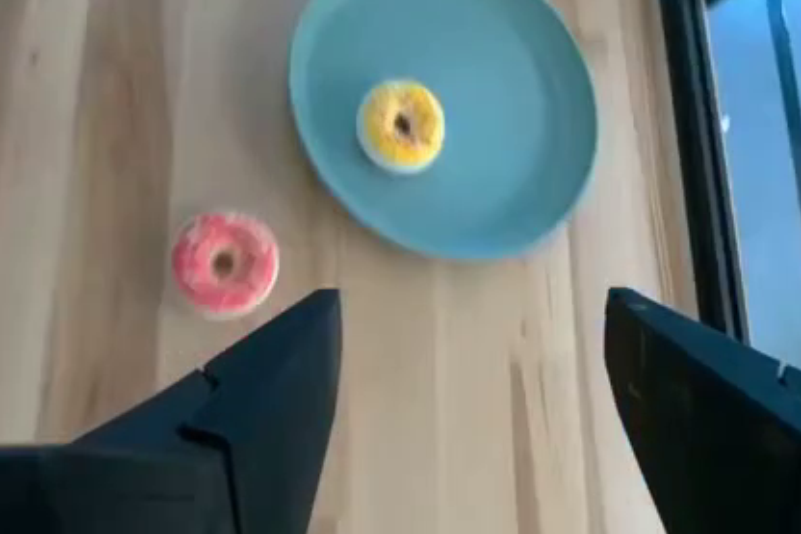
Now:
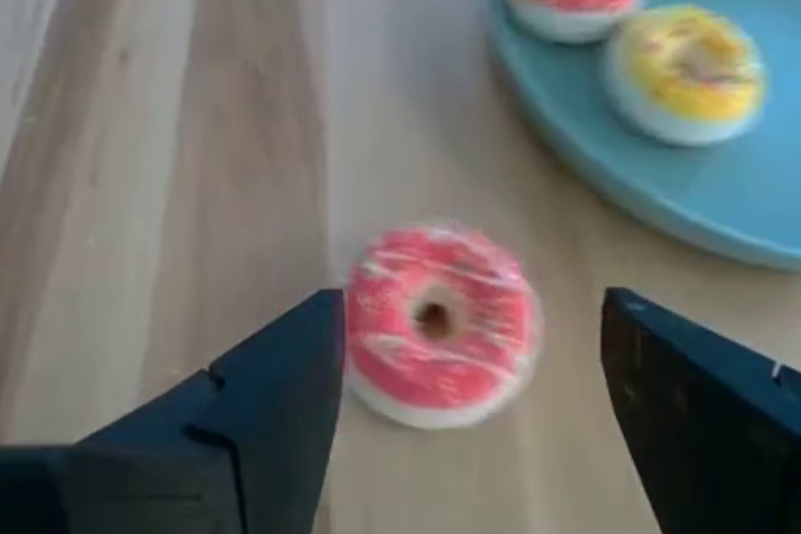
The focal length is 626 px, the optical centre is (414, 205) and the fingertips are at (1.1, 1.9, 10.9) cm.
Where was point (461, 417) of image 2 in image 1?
[230, 316]
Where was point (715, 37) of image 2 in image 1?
[422, 108]
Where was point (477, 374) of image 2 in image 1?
[242, 295]
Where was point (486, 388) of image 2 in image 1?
[244, 302]
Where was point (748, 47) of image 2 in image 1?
[440, 118]
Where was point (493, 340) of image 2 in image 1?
[252, 280]
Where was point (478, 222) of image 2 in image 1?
[255, 212]
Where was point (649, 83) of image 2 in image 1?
[375, 136]
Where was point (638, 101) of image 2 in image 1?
[368, 145]
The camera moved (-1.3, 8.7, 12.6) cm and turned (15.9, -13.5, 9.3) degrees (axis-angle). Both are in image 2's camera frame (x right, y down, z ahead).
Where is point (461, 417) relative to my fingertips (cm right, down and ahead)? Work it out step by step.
In image 1: (230, 316)
Lens distortion: small
Corrected for the turn = (230, 316) rotated by (-15.9, 13.5, -9.3) degrees = (409, 520)
Parallax in y = 520 - 417 = 103 px
Pixels from centre = 520 - 205 = 315 px
Depth = (focal length · move down - pixels from centre · move ahead) / parallax = (626 · 8.7 - 315 · 12.6) / 103 = (5446.2 - 3969) / 103 = 1477.2 / 103 = 14.3 cm
Right of the camera = (x - centre x) · depth / focal length = (461 - 414) · 14.3 / 626 = 1.1 cm
Down from the camera = (y - centre y) · depth / focal length = (417 - 205) · 14.3 / 626 = 4.8 cm
Offset = (right, down, depth) - fingertips = (1.1, 4.8, 14.3) - (1.1, 1.9, 10.9) = (0.0, 2.9, 3.4) cm
Between the fingers? no
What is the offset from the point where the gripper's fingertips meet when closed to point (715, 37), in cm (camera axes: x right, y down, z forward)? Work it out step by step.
In image 1: (422, 108)
Lens distortion: small
Corrected for the turn = (422, 108) rotated by (-15.9, 13.5, -9.3) degrees = (571, 270)
Parallax in y = 270 - 37 = 233 px
Pixels from centre = 270 - 205 = 65 px
Depth = (focal length · move down - pixels from centre · move ahead) / parallax = (626 · 8.7 - 65 · 12.6) / 233 = (5446.2 - 819) / 233 = 4627.2 / 233 = 19.9 cm
Right of the camera = (x - centre x) · depth / focal length = (715 - 414) · 19.9 / 626 = 9.6 cm
Down from the camera = (y - centre y) · depth / focal length = (37 - 205) · 19.9 / 626 = -5.3 cm
Offset = (right, down, depth) - fingertips = (9.6, -5.3, 19.9) - (1.1, 1.9, 10.9) = (8.5, -7.2, 9.0) cm
Between the fingers? no
